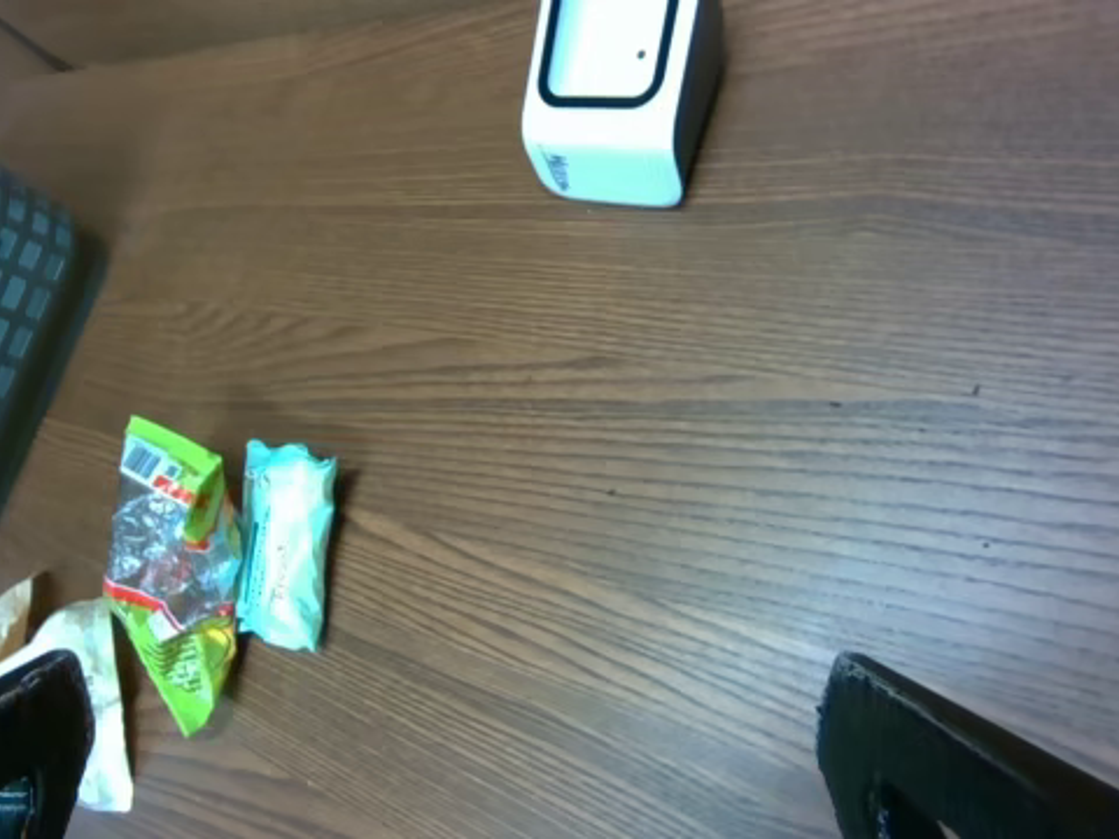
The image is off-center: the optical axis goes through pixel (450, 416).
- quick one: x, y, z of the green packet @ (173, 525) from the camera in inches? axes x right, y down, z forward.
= (-6.8, 2.7, 18.6)
